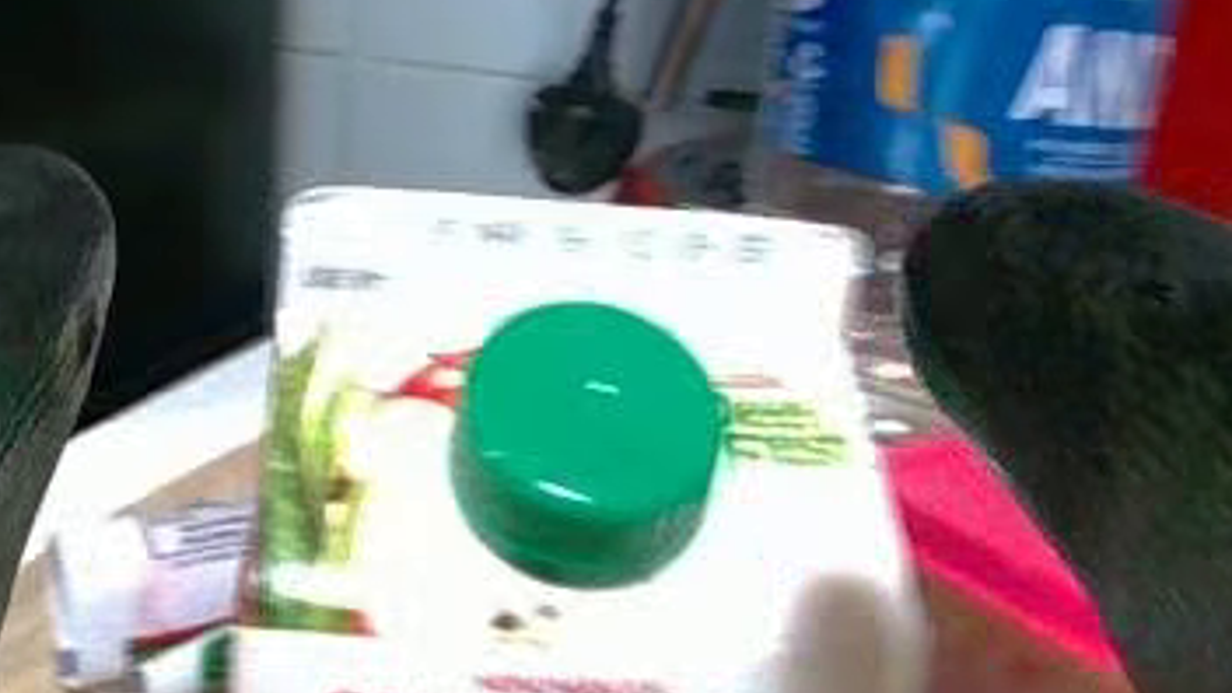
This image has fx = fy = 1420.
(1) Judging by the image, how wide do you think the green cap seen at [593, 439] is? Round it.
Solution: 3 cm
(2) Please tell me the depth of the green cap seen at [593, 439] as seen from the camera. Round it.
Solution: 14 cm
